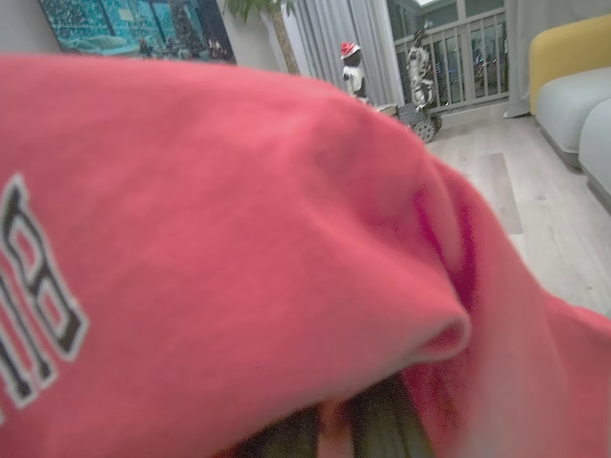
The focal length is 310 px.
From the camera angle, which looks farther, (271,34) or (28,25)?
(271,34)

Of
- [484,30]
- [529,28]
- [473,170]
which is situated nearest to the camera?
[473,170]

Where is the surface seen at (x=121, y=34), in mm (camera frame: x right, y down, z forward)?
(-930, -988, 1672)

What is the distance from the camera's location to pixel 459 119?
3.20 m

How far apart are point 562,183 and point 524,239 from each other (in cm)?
54.7

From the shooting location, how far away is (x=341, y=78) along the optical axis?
3329 millimetres

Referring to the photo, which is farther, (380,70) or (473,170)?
(380,70)

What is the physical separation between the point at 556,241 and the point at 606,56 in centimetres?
183.1

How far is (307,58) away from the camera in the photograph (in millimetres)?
3306

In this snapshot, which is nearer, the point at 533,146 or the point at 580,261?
the point at 580,261

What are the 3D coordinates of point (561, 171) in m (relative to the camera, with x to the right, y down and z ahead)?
(1.259, -0.284, 1.456)

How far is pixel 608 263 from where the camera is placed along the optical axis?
2.698 ft

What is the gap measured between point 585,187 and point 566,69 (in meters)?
1.34

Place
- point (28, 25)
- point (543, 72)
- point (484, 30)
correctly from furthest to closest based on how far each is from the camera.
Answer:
1. point (484, 30)
2. point (543, 72)
3. point (28, 25)

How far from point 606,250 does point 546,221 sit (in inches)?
10.32

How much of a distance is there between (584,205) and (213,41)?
2346 millimetres

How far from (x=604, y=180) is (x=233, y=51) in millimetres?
2461

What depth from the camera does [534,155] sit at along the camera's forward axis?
175.7 centimetres

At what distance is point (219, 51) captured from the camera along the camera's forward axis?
7.400ft

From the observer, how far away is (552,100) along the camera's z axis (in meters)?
1.66

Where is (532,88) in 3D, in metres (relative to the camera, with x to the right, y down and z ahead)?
(1.734, -1.076, 2.274)

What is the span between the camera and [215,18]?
7.363 ft

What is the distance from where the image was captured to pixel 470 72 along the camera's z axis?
10.393 ft
